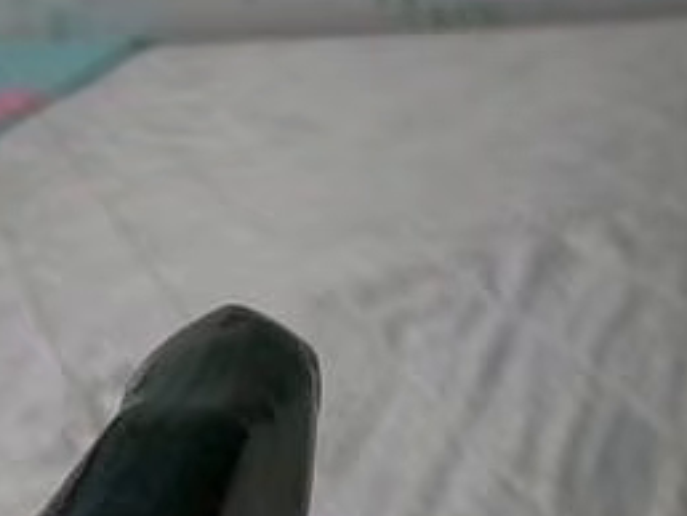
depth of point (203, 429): 2.9 in
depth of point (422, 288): 32.3 in
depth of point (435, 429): 26.1 in
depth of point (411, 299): 31.8 in
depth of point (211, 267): 36.4 in
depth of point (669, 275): 30.0 in
